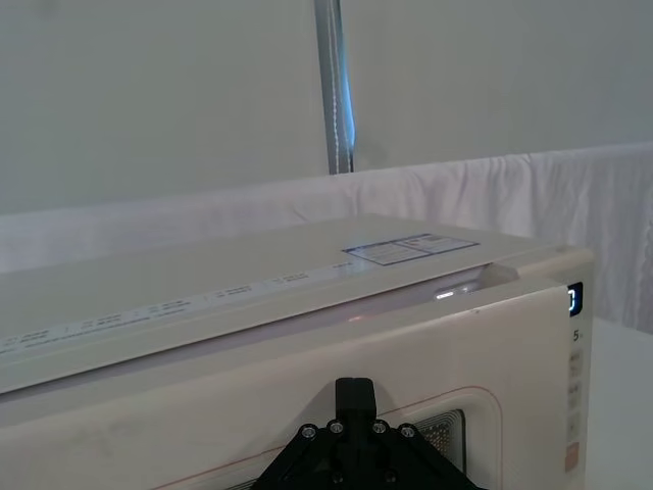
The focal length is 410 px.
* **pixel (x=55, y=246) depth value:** 0.44 m
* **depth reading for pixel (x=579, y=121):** 1.11 m
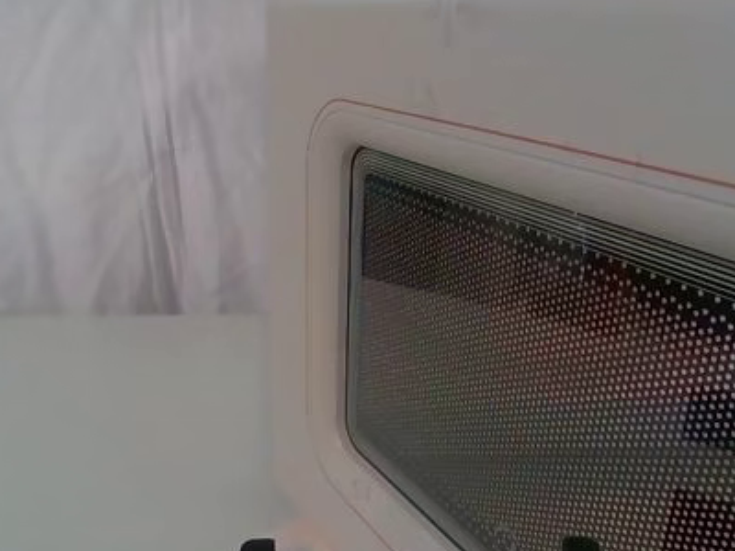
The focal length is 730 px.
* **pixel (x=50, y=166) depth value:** 0.65 m
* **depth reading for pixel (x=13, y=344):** 0.57 m
